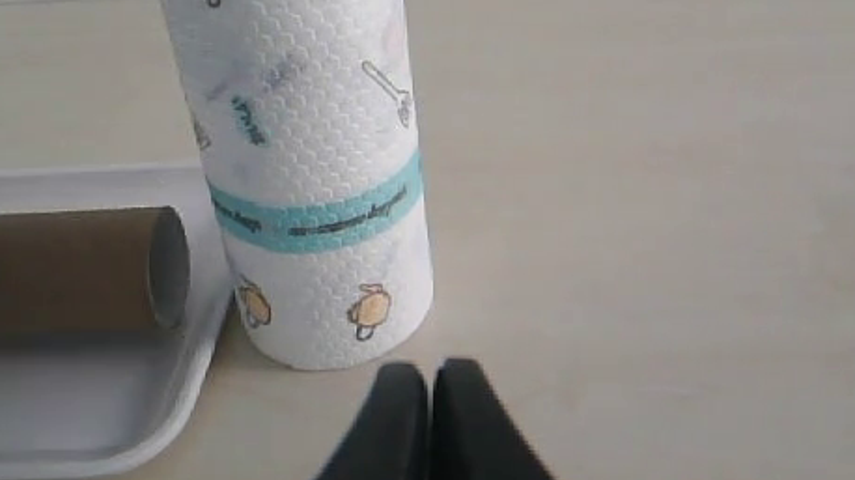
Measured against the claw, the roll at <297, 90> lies left.
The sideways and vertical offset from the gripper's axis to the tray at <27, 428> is 15.3 cm to the left and 13.9 cm down.
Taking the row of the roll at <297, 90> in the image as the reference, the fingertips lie below it.
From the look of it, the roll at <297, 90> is 29.6 cm from the camera.
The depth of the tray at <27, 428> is 35.3 cm.
